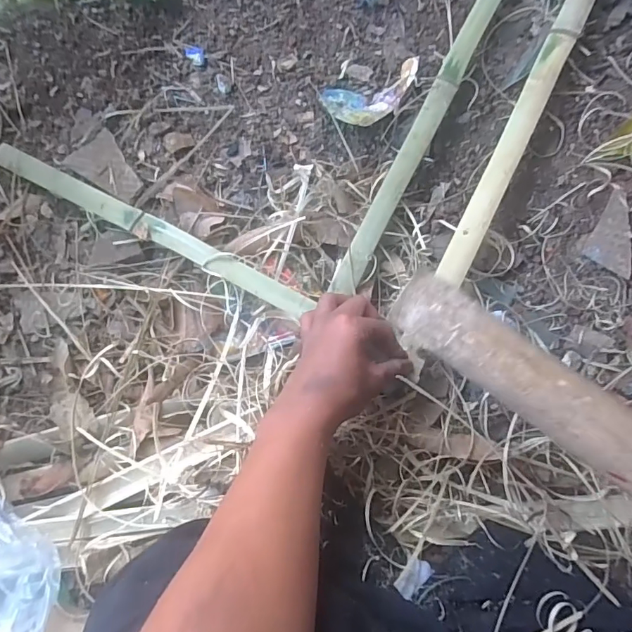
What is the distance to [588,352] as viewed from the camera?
45.7 centimetres

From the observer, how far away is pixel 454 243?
454 millimetres

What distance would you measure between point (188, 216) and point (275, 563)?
14.54 inches

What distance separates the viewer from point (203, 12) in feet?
1.865

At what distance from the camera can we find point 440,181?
0.509 metres

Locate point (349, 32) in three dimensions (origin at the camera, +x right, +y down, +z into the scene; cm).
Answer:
(3.9, -32.8, 54.3)

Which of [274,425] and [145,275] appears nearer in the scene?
[274,425]

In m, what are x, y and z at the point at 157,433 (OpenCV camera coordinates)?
(-0.151, 0.112, 0.447)

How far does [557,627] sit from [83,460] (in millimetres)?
423

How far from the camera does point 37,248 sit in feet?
1.644

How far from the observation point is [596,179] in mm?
477

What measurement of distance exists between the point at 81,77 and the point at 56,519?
48.4cm

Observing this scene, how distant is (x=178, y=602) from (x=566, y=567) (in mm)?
326

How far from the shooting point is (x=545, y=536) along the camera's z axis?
1.289 ft

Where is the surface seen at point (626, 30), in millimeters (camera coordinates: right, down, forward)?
(338, -311, 510)

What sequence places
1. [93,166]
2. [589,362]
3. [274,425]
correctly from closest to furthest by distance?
1. [274,425]
2. [589,362]
3. [93,166]

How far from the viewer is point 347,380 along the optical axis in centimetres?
35.4

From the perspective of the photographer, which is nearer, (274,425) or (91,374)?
(274,425)

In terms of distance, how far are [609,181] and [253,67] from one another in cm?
40.4

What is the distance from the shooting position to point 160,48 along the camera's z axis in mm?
556

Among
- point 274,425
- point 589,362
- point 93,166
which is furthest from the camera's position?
point 93,166

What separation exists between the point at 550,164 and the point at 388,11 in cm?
26.0

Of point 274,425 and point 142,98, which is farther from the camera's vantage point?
point 142,98
